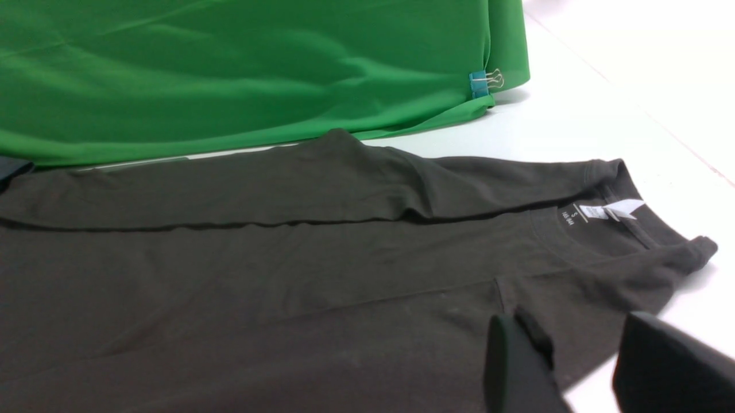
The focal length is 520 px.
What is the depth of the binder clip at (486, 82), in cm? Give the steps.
True span ~ 4.4 cm
Edges: (470, 86), (504, 79)
Span in the image = sqrt((504 - 470)**2 + (86 - 79)**2) = 35 px
Depth = focal length * true span / span in the image = 520 * 4.4 / 35 = 65.4 cm
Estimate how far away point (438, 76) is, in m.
0.638
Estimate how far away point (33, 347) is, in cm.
39.7
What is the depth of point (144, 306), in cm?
41.0
